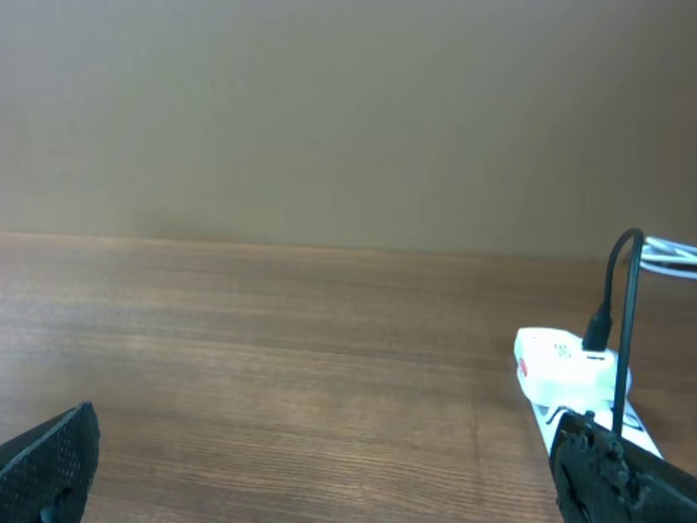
**How far away does pixel (185, 208) sit from the point where this was shot?**
approx. 0.643 m

**How far away does pixel (443, 308) sit from the point where this was shot?**
approx. 0.510 m

**How far away does pixel (408, 256) sit from the point where this was shot?**
approx. 0.629 m

**How far away does pixel (164, 182) sit from the point where this was shot?**
approx. 0.628 m

